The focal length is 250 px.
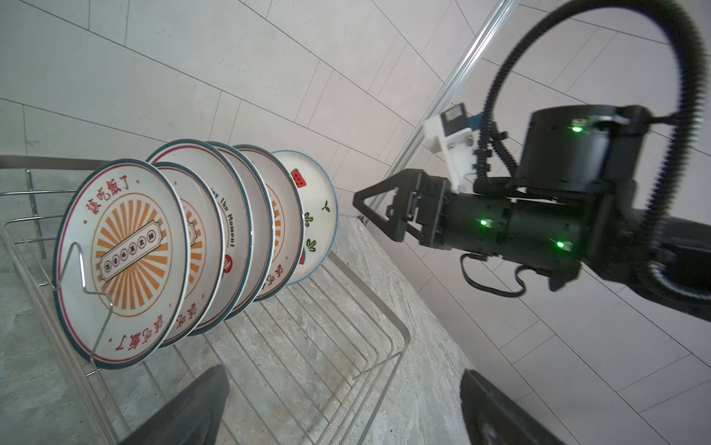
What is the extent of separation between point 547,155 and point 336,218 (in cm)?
25.8

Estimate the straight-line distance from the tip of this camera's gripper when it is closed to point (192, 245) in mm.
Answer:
219

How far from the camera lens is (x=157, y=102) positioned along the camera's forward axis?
42.9 cm

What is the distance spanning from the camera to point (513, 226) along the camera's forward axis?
0.223 m

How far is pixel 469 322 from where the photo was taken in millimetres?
690

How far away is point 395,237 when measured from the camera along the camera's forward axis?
248 mm

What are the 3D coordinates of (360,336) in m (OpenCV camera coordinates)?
(0.032, 0.175, 0.471)

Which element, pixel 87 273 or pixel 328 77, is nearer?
pixel 87 273

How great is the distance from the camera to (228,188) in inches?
9.93

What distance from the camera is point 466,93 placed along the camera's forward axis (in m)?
0.721

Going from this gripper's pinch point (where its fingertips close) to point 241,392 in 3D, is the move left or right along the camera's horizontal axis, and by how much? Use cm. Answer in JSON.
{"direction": "left", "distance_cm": 12.0}

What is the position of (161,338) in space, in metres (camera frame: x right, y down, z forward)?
(-0.151, 0.079, 0.207)

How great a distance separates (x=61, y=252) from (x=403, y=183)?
357mm

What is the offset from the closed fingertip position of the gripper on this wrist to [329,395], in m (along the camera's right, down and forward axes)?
(-0.018, 0.161, 0.262)

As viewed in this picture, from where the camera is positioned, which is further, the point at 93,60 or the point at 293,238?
the point at 93,60

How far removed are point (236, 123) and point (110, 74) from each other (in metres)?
0.191

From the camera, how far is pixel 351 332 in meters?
0.467

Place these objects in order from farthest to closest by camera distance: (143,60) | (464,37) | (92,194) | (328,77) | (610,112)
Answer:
(464,37) → (328,77) → (143,60) → (92,194) → (610,112)

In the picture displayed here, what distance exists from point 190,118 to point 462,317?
791mm

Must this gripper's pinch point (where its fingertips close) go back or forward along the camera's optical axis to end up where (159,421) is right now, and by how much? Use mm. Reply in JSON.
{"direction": "back", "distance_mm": 30}

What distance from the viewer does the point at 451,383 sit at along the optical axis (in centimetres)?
52.0

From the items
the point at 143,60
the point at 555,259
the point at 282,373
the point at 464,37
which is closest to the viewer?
the point at 555,259

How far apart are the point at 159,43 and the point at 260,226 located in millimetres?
356

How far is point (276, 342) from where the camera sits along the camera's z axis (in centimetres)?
37.2

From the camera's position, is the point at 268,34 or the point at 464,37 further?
the point at 464,37

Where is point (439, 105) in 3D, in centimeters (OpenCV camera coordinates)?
(29.1, -37.3, 75.3)

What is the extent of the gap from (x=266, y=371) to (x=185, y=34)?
0.494 m
